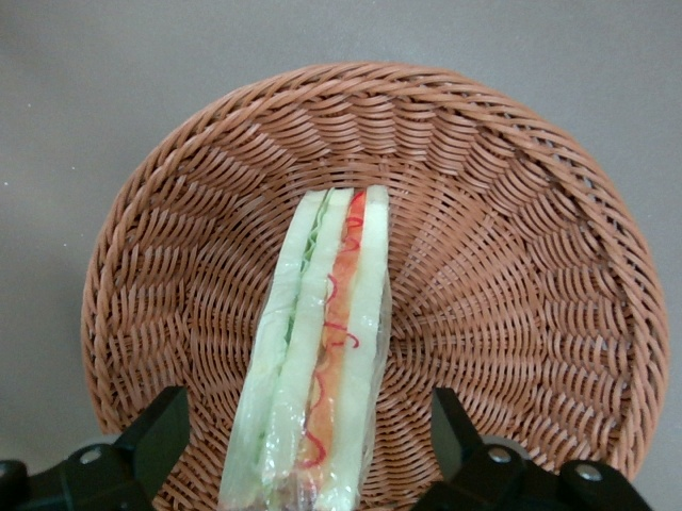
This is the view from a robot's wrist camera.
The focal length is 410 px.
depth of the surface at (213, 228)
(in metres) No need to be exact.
Roughly 0.25 m.

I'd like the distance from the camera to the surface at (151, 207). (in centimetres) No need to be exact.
21 cm.

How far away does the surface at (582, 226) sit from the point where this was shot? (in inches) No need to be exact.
I'd say 8 in.

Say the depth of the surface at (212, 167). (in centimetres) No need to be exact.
About 21 cm.

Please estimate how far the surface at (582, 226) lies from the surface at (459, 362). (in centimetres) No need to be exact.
My estimate is 10 cm.

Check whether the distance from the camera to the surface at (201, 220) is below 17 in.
yes

